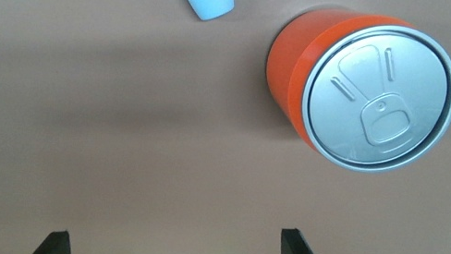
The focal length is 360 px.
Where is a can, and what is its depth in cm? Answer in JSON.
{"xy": [365, 85], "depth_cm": 37.5}
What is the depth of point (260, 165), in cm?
63.3
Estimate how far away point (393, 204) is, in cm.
64.4
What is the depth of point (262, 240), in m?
0.68
